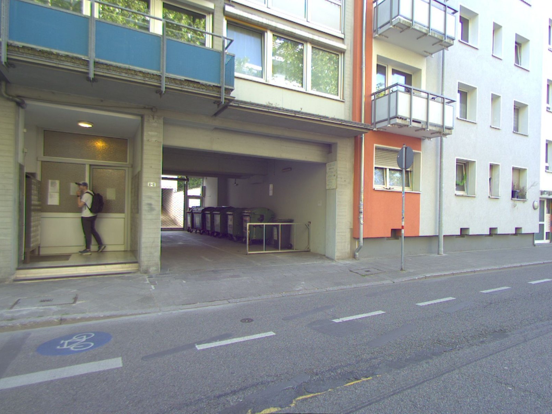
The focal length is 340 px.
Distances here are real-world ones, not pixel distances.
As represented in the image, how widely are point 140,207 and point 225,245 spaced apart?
5.10m

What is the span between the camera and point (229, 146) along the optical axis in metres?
9.09

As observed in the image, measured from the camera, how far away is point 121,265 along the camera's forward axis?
25.6ft

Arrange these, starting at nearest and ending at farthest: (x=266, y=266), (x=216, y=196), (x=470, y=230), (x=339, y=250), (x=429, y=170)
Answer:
(x=266, y=266) → (x=339, y=250) → (x=429, y=170) → (x=470, y=230) → (x=216, y=196)

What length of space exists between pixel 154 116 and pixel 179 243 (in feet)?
19.2

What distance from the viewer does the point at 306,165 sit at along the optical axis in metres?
11.7

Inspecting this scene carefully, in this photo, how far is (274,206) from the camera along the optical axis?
1390 cm

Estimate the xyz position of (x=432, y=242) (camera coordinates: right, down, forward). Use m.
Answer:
(5.65, 1.24, 11.93)

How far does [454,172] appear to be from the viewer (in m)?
13.4

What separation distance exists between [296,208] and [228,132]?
13.9ft

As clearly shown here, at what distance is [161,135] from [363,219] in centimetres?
606

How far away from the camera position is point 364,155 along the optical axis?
33.6 ft

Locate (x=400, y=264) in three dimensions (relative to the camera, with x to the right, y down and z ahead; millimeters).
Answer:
(3363, 1493, 8937)

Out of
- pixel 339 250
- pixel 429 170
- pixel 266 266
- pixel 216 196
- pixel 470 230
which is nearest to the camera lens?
pixel 266 266

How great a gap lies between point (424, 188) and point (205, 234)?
33.5 feet

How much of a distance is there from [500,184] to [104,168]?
1460cm

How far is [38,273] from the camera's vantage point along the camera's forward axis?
23.0 ft

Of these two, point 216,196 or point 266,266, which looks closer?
point 266,266

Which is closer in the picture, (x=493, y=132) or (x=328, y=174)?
(x=328, y=174)

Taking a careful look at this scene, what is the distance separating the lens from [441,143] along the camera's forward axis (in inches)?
468

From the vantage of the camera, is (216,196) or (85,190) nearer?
(85,190)

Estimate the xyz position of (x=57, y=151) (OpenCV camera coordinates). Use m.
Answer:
(-5.56, -1.35, 9.09)

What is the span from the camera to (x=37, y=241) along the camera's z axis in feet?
29.2
